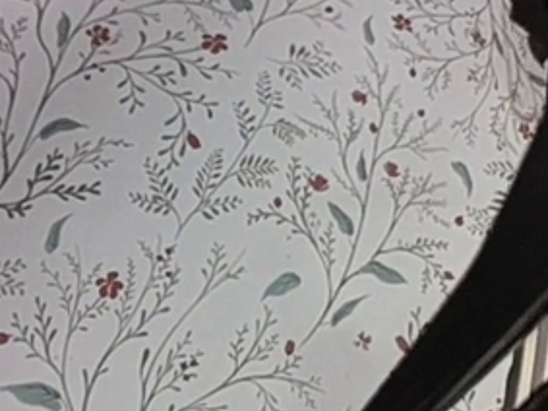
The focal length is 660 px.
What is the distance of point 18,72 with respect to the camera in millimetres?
363

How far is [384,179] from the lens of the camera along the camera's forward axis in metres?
0.419

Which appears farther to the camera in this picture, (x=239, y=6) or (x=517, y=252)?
(x=239, y=6)

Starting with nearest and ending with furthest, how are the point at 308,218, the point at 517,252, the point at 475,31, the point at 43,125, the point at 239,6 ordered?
the point at 517,252 → the point at 43,125 → the point at 308,218 → the point at 239,6 → the point at 475,31

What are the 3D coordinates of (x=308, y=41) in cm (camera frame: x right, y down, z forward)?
(2.3, -11.4, 45.3)

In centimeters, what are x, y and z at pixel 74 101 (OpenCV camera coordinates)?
(-11.4, -6.1, 36.6)

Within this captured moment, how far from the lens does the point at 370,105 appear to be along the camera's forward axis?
0.445 metres

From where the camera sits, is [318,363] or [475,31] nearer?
[318,363]

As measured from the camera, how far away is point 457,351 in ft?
0.259

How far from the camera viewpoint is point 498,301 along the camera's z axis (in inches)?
3.07

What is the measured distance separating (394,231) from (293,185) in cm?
6.9

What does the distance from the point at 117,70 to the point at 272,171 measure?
112mm

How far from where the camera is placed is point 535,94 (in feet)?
1.721

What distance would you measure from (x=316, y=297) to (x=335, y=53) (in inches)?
7.30

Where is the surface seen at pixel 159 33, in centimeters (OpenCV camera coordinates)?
(-7.4, -11.0, 41.1)

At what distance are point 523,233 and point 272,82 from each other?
358mm

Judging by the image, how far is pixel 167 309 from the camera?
1.085 feet

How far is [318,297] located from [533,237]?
29.1 cm

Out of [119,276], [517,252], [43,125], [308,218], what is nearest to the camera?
[517,252]

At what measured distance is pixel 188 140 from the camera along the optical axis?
15.02 inches

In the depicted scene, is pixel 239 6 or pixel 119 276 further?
pixel 239 6

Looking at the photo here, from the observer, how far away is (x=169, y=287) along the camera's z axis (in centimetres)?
33.6

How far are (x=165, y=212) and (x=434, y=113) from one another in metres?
0.217
